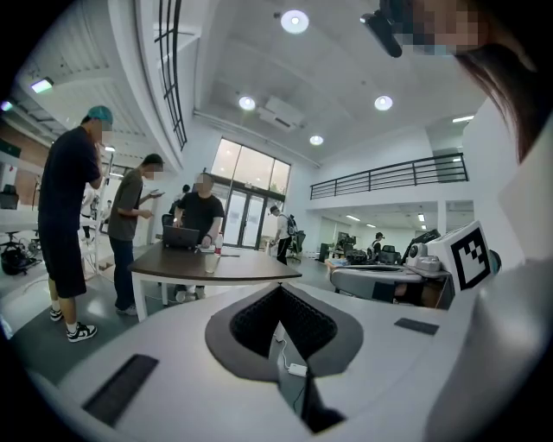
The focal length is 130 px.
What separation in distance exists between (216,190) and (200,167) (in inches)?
41.71

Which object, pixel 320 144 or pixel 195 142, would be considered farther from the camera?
pixel 320 144

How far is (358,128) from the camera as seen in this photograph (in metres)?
4.157

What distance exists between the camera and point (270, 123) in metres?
4.584

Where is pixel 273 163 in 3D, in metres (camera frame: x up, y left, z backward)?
(2.737, 0.259, -6.107)

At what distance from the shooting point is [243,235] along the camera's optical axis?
536.2 cm

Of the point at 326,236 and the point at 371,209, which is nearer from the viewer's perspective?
the point at 371,209

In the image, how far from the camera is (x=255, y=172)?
5.642 metres

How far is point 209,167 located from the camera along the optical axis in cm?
439.7

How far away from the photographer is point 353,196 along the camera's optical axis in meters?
4.538

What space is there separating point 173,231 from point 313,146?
6826 mm

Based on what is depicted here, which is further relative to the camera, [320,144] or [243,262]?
[320,144]

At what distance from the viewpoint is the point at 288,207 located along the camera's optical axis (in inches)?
241.47

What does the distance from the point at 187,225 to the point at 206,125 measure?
5145mm

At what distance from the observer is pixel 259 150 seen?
18.501 feet

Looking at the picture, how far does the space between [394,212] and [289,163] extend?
17.078 ft

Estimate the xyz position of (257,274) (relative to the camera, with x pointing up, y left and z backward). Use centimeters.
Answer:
(-38.6, 15.0, -85.9)
